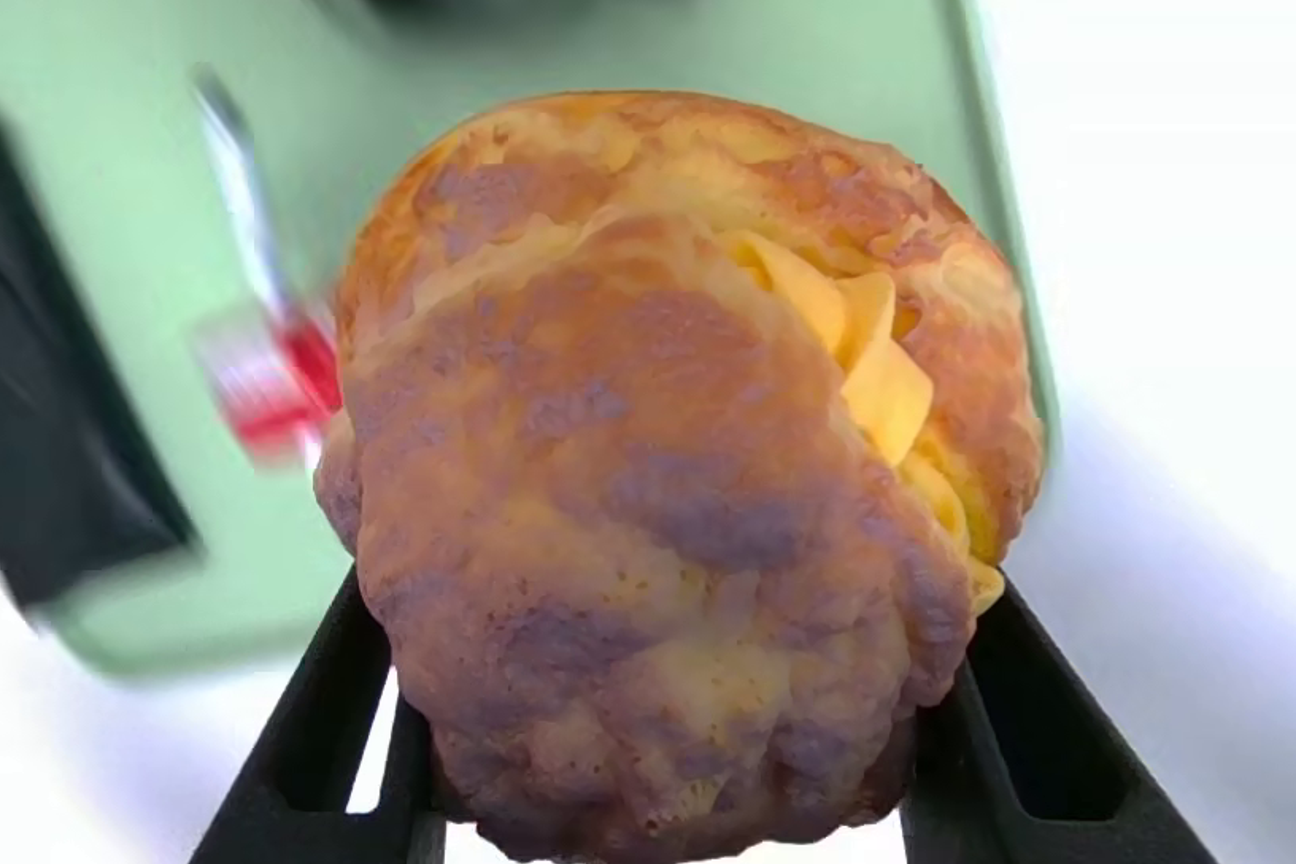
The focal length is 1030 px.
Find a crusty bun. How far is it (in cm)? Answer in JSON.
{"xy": [675, 593], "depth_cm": 8.3}
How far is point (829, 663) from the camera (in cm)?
8.8
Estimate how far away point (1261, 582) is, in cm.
26.6
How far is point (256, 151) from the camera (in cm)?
30.6
